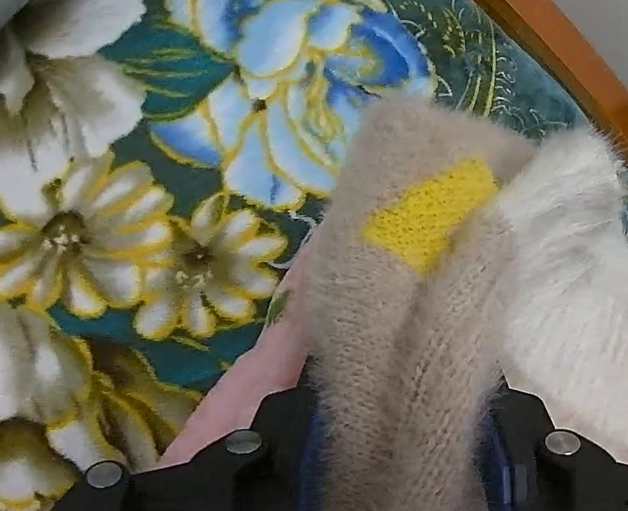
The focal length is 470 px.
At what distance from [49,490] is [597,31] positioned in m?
1.696

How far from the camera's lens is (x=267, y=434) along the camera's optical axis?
89mm

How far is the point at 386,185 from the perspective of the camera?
0.120 meters

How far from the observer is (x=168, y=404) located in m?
0.206

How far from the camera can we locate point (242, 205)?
24.7 centimetres

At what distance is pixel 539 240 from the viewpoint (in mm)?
126

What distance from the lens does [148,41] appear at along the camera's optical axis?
243 mm

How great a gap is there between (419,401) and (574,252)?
8.4 centimetres

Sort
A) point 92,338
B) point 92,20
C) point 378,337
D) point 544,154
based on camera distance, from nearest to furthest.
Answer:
point 378,337 < point 544,154 < point 92,338 < point 92,20

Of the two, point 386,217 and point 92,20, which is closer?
point 386,217

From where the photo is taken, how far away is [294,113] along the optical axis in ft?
0.892

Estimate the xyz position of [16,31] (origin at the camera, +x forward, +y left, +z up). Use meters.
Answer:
(0.210, 0.178, 0.121)

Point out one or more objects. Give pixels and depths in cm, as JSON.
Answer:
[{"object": "teal floral blanket", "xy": [79, 165], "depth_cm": 21.5}]

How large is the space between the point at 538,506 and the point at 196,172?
217mm

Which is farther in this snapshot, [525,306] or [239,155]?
[239,155]

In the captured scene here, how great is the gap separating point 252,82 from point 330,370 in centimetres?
21.0

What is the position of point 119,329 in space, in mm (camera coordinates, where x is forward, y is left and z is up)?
(206, 91, -35)

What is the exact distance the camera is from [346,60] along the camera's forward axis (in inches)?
11.79
